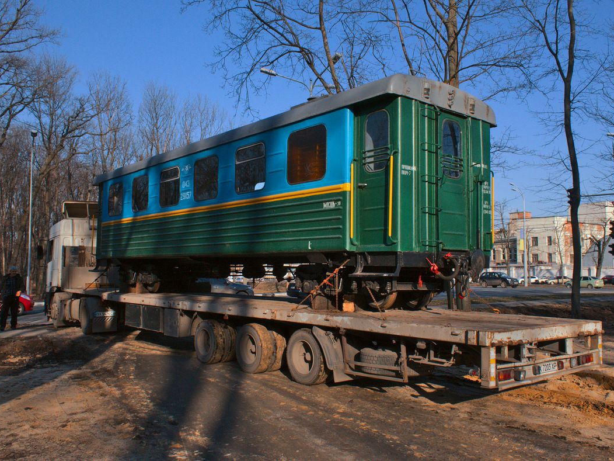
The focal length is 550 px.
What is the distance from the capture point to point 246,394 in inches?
277

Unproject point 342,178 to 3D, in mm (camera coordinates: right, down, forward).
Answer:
(476, -688, 7299)

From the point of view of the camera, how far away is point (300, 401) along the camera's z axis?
665 cm

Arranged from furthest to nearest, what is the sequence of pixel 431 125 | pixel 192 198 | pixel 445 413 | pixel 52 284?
1. pixel 52 284
2. pixel 192 198
3. pixel 431 125
4. pixel 445 413

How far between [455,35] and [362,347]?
369 inches

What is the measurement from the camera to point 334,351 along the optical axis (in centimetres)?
690

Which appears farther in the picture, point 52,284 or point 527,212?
point 527,212

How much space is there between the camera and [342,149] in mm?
7334

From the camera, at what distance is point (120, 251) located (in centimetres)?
1291

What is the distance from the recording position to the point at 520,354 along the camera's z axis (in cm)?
553

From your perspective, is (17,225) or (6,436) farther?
(17,225)

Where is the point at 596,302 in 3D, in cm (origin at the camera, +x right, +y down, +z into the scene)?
(1237, 307, 2342)

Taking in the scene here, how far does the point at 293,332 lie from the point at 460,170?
3.39 m

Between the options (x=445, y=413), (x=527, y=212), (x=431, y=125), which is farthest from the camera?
(x=527, y=212)

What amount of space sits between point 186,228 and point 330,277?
4.00 meters

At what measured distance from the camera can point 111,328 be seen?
1296 cm

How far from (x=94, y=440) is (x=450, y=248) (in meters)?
4.91

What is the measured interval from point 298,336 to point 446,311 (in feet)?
6.88

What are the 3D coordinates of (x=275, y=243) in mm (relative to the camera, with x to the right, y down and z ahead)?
(-467, 201, 8281)

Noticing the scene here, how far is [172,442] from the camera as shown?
517 centimetres

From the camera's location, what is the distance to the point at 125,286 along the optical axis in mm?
13155

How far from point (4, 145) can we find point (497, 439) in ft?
151
